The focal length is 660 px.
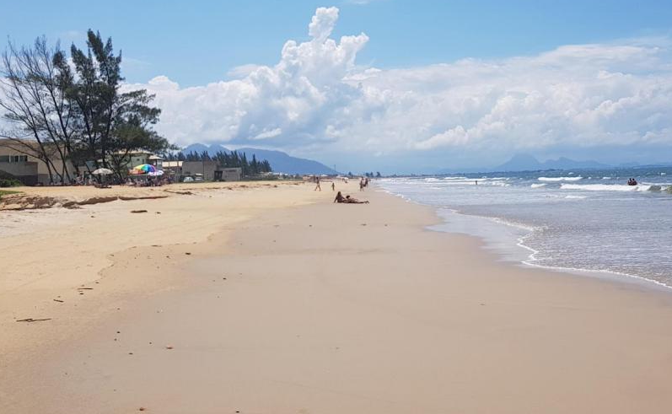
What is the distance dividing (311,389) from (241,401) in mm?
465

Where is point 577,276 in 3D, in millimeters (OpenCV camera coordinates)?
(3492, 1003, 9265)

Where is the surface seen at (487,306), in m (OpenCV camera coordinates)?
(1.68, 1.10, 7.18)

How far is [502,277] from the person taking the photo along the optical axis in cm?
921

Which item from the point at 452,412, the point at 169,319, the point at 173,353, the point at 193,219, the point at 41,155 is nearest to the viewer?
the point at 452,412

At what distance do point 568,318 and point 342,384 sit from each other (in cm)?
302

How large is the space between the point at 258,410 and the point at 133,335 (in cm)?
241

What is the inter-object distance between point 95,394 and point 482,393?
2.50m

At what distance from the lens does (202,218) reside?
854 inches

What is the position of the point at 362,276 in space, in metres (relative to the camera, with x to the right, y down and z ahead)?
(0.40, 1.00, 9.50)

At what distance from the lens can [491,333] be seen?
5.94 metres

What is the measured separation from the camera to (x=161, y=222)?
19.4 metres

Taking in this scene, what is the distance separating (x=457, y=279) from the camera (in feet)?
29.9

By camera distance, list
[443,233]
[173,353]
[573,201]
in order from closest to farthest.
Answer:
1. [173,353]
2. [443,233]
3. [573,201]

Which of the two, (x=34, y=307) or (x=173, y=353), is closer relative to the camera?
(x=173, y=353)

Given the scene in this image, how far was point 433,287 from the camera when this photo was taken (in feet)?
27.7

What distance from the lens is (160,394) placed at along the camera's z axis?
4.48 meters

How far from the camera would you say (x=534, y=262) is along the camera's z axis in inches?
428

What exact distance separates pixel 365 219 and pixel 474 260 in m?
11.2

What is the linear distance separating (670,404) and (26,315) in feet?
18.9

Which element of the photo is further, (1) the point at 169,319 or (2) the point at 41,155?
(2) the point at 41,155

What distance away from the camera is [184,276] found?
9.56 meters
